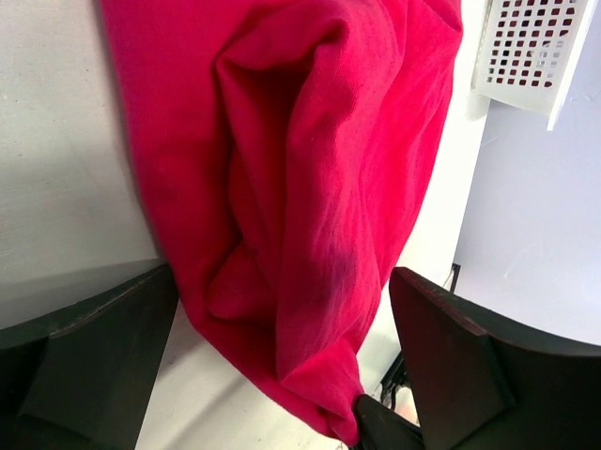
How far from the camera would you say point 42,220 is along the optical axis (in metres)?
0.10

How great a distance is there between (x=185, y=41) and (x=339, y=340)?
0.14 m

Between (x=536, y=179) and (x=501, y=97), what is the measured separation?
0.970 feet

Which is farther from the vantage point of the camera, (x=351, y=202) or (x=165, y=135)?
(x=351, y=202)

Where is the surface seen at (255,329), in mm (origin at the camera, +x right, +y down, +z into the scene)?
(-18, 43, 160)

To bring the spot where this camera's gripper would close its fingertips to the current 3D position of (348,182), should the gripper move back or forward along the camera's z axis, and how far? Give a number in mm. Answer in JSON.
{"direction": "back", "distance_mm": 22}

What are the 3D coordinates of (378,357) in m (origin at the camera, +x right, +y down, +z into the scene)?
(0.106, 0.164, 0.472)

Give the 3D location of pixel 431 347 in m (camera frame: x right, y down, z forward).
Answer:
(0.038, 0.033, 0.103)

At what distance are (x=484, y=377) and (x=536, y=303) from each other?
0.83 m

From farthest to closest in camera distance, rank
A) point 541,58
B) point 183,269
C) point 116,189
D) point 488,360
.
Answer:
point 541,58
point 183,269
point 116,189
point 488,360

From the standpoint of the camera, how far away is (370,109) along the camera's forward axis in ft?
0.42

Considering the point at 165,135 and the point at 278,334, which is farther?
the point at 278,334

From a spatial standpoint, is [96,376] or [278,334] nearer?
[96,376]

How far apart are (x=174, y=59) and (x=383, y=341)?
1.445ft

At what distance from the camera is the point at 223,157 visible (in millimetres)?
129

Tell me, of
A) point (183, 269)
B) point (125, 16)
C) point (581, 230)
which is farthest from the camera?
point (581, 230)

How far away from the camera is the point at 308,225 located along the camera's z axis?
121 mm

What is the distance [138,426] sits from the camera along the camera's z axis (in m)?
0.12

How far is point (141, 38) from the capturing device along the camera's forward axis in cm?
10.1

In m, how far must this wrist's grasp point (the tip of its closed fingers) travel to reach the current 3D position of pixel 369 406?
0.08

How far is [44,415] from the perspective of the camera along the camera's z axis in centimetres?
7.2

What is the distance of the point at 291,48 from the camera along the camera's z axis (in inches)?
4.10

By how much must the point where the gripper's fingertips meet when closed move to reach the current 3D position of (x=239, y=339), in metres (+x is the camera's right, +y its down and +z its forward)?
(-0.019, 0.029, 0.006)

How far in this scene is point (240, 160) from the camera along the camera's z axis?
127mm

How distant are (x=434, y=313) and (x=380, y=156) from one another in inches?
4.84

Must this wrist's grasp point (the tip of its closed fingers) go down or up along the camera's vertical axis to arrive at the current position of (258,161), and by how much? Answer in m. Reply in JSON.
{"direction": "up", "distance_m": 0.040}

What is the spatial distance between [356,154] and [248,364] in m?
0.10
